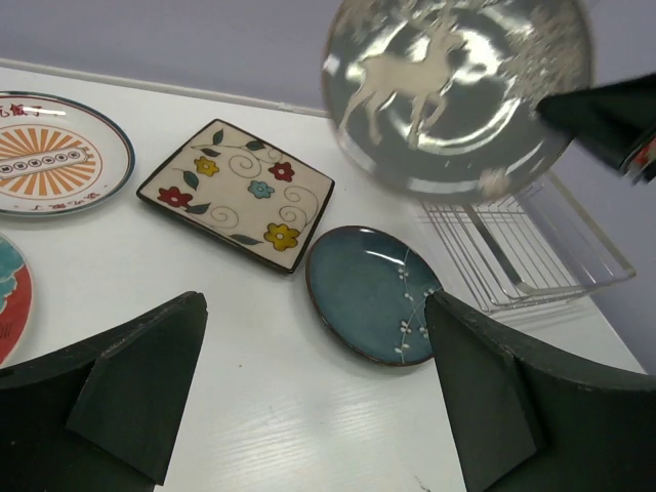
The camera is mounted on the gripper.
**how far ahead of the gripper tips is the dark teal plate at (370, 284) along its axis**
0.226 meters

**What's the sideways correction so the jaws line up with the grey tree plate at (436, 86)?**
0.089 meters right

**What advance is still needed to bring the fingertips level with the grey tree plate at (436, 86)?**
0.215 meters

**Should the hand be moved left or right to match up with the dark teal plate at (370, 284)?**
right

